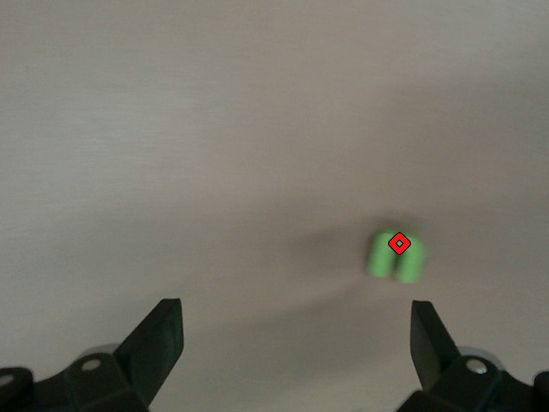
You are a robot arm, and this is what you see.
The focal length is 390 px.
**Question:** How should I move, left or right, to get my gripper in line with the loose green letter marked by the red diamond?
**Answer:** right

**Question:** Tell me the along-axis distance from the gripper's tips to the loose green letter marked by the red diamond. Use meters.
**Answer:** 0.031m

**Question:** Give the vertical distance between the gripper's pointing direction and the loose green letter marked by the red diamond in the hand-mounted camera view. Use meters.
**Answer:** up 0.026m

